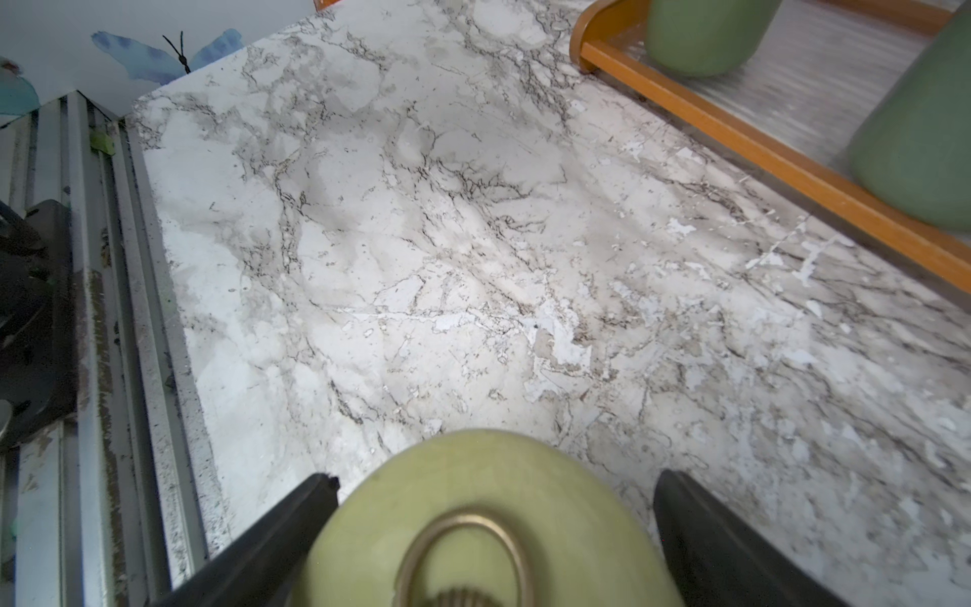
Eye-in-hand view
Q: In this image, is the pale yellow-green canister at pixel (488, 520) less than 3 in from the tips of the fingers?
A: Yes
